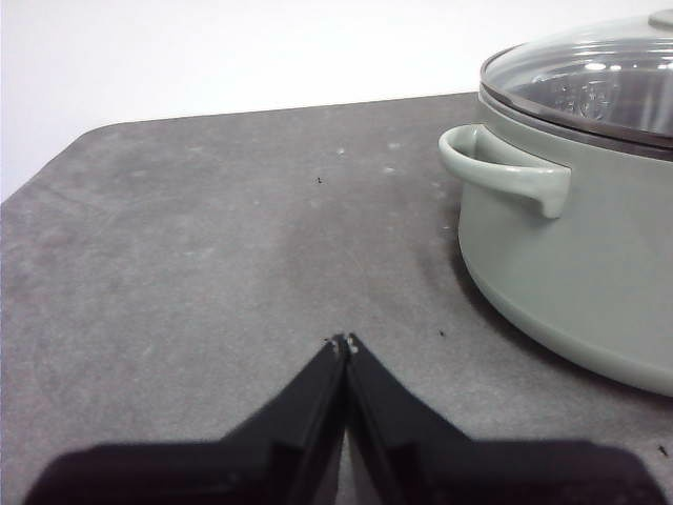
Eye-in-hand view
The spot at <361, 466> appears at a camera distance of 9.9cm.
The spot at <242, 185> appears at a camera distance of 51.0cm.
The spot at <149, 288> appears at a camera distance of 35.8cm.
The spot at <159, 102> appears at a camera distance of 72.7cm.
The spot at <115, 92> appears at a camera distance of 71.3cm.
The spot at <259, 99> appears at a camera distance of 73.9cm.
